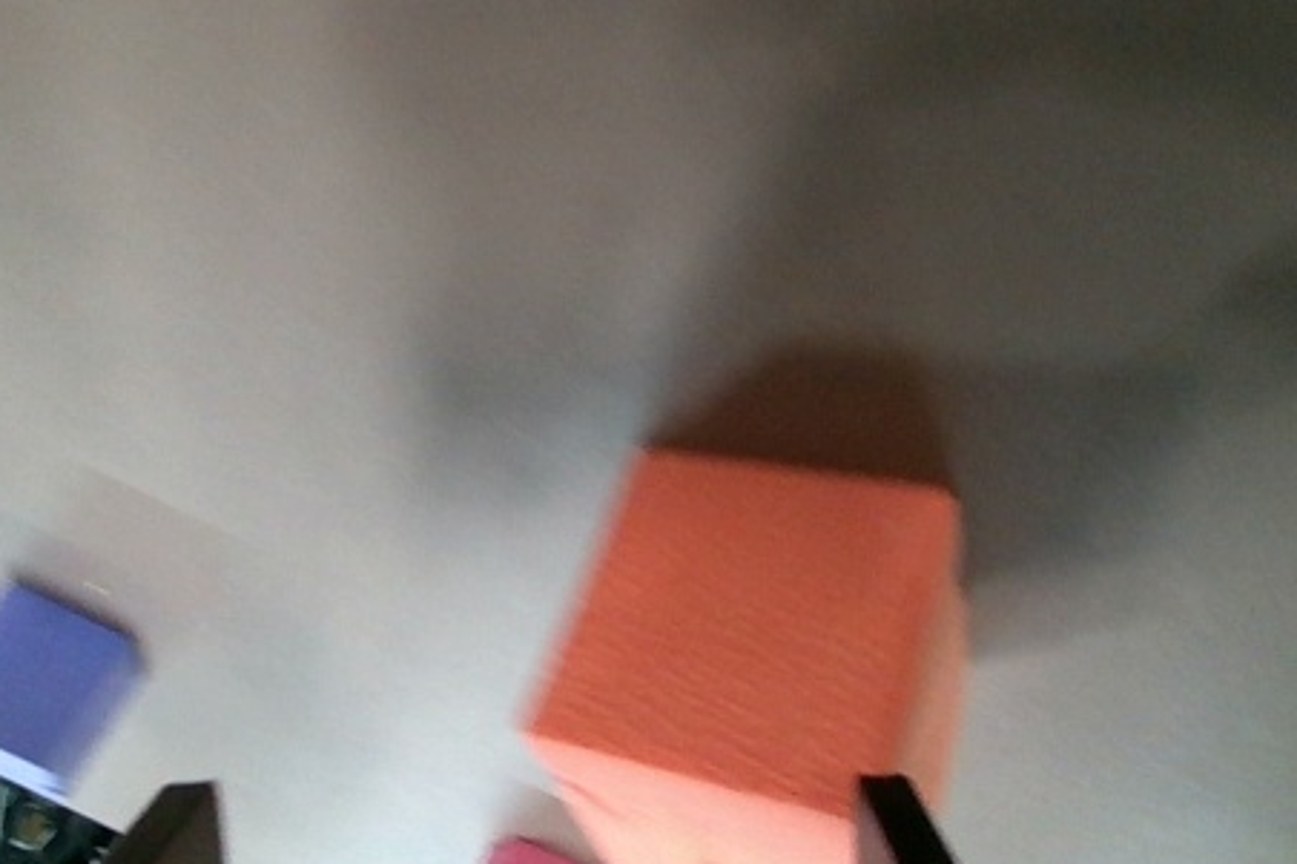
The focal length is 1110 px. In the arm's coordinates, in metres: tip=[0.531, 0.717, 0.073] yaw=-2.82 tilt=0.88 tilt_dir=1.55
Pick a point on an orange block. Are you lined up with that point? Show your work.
Orange block: at (767, 667)
Where the gripper would land if lowered straight down: (601, 662)
Gap right in the image ≈ 0.025 m
Gap up in the image ≈ 0.005 m
Image right, in the arm's axes = (cos(yaw), sin(yaw)) = (cos(-2.82), sin(-2.82)) = (-0.949, -0.316)
Image up, in the arm's axes = (-sin(yaw), cos(yaw)) = (0.316, -0.949)
Move = gap right × image right + gap up × image up = 0.025 × (-0.949, -0.316) + 0.005 × (0.316, -0.949) = (-0.022, -0.013) m
Target = tip + move = (0.531, 0.717) + (-0.022, -0.013) = (0.509, 0.704) m
Distance to move = √((-0.022)² + (-0.013)²) = 0.026 m
Lined up (within 0.02 m)? 0.026 ≥ 0.02, so no
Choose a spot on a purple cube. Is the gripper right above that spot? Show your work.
Purple cube: at (30, 678)
Where the gripper would land if lowered straight down: (601, 662)
Gap right in the image ≈ -0.255 m
Gap up in the image ≈ -0.255 m
Image right, in the arm's axes = (cos(yaw), sin(yaw)) = (cos(-2.82), sin(-2.82)) = (-0.949, -0.316)
Image up, in the arm's axes = (-sin(yaw), cos(yaw)) = (0.316, -0.949)
Move = gap right × image right + gap up × image up = -0.255 × (-0.949, -0.316) + (-0.255) × (0.316, -0.949) = (0.161, 0.323) m
Target = tip + move = (0.531, 0.717) + (0.161, 0.323) = (0.692, 1.040) m
Distance to move = √(0.161² + 0.323²) = 0.361 m
Lined up (within 0.02 m)? 0.361 ≥ 0.02, so no
